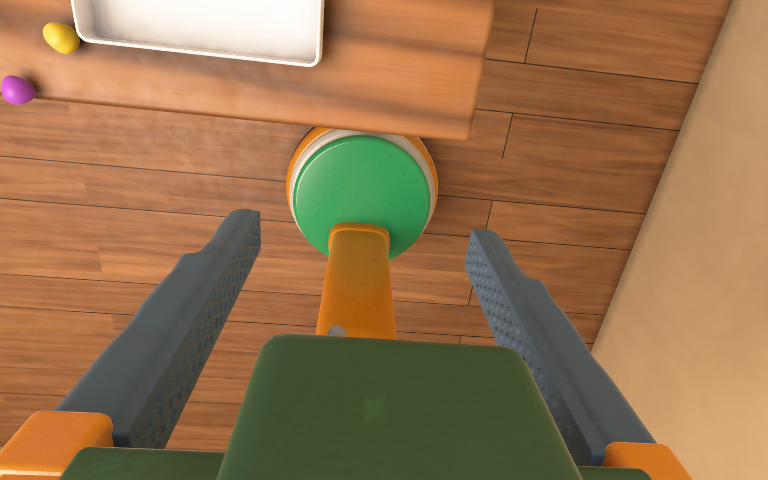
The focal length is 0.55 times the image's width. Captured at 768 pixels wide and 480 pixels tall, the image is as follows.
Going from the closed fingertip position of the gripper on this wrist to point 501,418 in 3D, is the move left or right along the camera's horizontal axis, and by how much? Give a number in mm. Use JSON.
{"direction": "right", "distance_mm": 18}

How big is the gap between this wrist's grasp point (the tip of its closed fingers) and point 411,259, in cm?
123.0

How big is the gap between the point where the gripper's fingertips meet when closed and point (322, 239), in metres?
0.97

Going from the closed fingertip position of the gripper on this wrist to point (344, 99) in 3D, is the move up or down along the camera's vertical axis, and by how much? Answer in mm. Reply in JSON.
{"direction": "up", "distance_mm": 150}

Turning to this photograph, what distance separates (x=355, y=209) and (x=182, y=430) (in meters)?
1.25

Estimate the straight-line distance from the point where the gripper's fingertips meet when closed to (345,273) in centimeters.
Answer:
72.5

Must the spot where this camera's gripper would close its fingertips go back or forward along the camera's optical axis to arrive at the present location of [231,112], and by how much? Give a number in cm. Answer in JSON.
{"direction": "forward", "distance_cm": 29.2}

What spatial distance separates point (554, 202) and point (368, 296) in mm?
785

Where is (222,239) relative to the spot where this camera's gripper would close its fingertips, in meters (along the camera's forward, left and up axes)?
(-0.033, 0.044, 0.000)

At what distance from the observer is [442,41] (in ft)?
1.44

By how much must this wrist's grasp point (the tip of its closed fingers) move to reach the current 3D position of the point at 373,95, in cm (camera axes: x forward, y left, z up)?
(29.0, 0.4, 15.4)

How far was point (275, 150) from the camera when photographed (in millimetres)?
1220

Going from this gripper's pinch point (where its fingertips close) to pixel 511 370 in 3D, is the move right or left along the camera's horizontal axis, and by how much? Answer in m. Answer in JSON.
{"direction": "right", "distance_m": 0.021}

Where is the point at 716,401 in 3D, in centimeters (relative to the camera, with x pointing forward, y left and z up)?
(105.2, -81.6, -39.6)

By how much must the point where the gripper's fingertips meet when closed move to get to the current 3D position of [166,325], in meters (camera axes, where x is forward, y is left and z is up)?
(-0.073, 0.042, -0.020)

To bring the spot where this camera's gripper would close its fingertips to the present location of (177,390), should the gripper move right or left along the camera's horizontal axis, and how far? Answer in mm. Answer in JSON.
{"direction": "left", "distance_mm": 37}

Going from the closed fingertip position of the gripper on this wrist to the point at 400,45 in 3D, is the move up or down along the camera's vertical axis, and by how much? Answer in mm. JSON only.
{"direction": "up", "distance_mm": 198}

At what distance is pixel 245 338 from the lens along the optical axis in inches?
59.27

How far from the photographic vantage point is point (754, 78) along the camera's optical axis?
3.346 ft

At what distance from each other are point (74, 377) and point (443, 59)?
1.76 m
